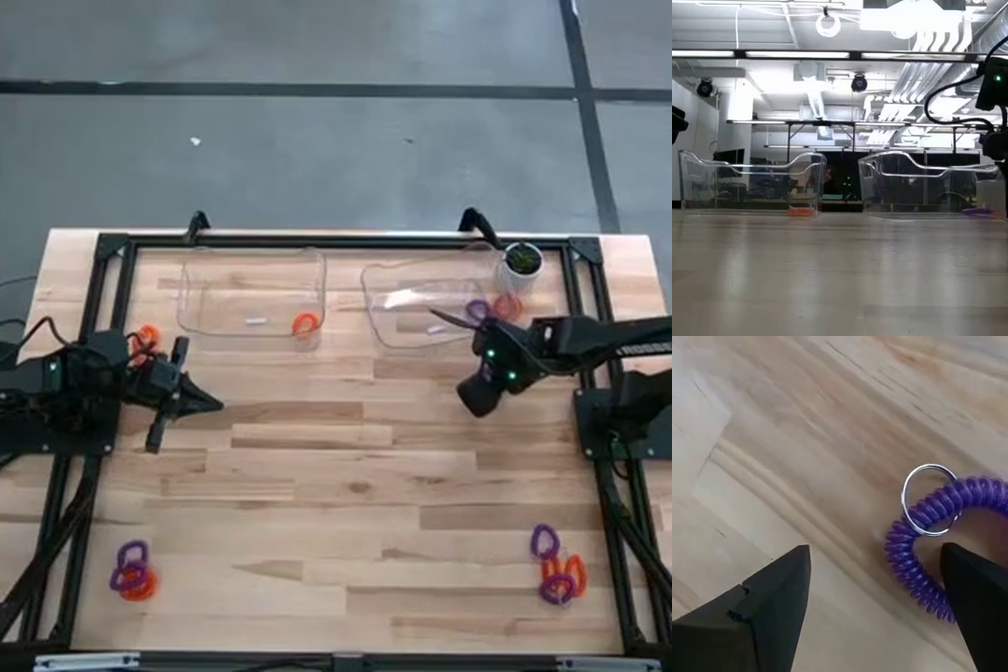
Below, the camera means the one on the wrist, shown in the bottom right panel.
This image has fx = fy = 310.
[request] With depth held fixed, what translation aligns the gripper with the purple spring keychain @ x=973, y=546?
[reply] right by 31 millimetres, then up by 7 millimetres
